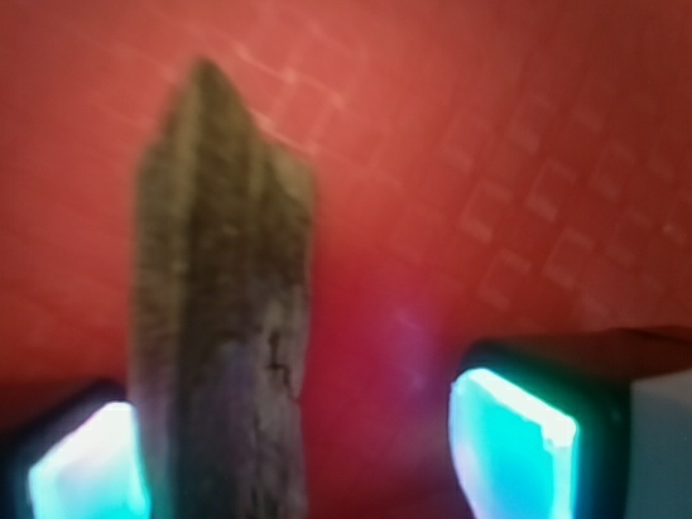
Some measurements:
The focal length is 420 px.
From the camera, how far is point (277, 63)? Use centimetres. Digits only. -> 7.2
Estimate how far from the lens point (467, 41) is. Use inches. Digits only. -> 3.0
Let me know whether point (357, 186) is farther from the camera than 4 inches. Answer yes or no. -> No.
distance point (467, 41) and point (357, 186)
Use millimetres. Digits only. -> 34
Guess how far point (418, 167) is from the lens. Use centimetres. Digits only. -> 7.7
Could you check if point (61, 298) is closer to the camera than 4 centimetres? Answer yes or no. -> No.
